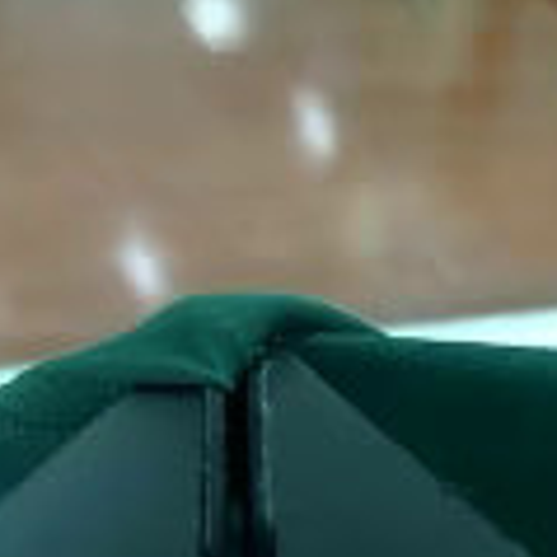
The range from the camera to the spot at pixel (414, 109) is 119.1 centimeters.
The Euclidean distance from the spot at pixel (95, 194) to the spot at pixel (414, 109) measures 35.3 centimeters.
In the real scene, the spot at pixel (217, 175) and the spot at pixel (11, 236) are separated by 20.9 centimeters, point to point.
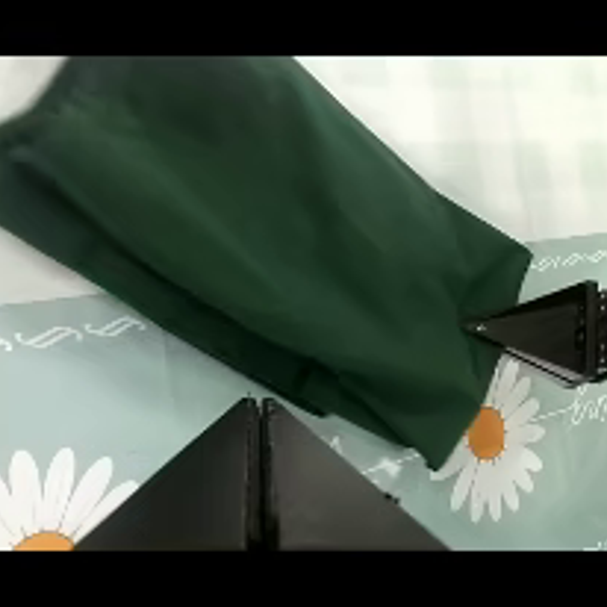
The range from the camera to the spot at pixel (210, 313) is 39.1 centimeters.
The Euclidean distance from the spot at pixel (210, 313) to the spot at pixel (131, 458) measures 8.9 centimeters.
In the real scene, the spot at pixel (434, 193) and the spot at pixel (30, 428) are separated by 30.6 centimeters, point to point.
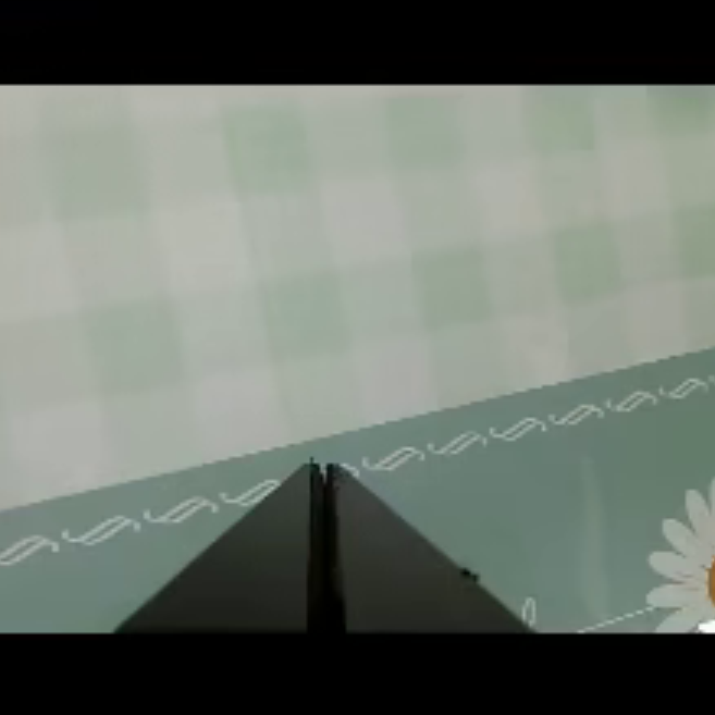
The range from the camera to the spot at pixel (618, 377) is 42.0 centimeters.
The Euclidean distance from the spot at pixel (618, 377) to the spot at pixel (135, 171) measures 26.5 centimeters.
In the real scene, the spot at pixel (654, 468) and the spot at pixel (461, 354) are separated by 13.0 centimeters, point to point.
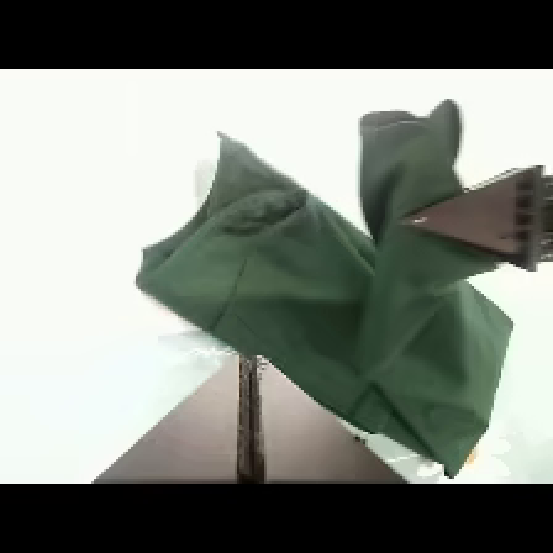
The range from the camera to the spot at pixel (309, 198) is 52.1 centimeters.
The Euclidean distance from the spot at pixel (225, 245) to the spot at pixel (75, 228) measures 11.9 centimeters.
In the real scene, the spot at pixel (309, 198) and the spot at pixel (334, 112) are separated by 11.4 centimeters, point to point.
